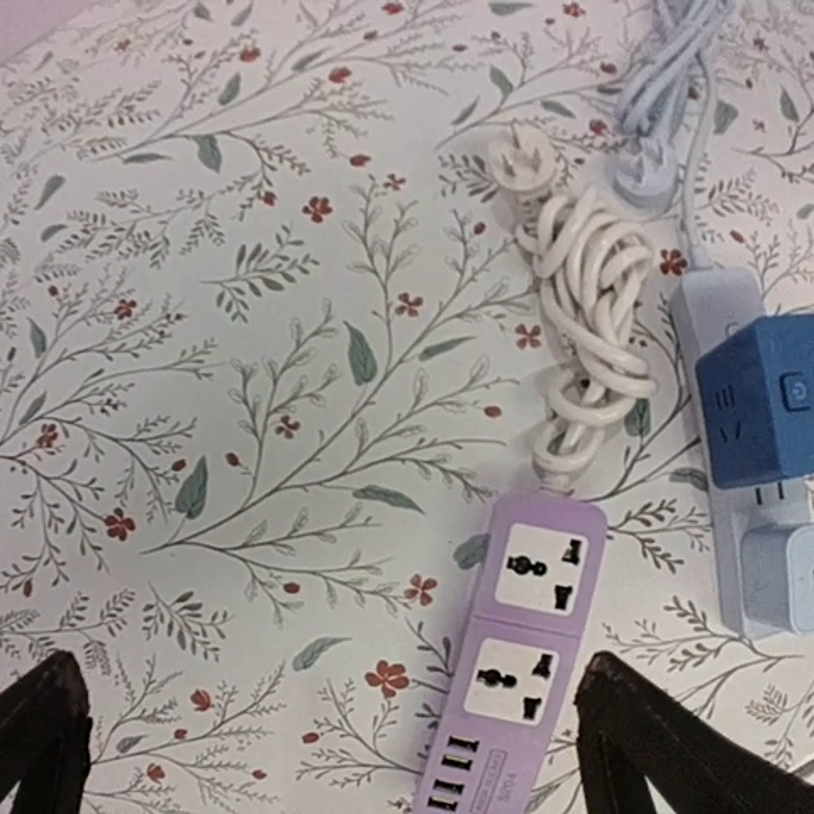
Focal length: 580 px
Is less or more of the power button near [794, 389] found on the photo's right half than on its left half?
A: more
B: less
A
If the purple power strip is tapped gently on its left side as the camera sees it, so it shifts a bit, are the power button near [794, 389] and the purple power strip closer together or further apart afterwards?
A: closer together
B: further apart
A
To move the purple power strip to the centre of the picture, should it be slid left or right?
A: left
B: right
A
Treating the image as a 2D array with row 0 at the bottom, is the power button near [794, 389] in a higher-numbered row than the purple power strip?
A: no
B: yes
B
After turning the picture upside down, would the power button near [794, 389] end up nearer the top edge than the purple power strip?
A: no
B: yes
A
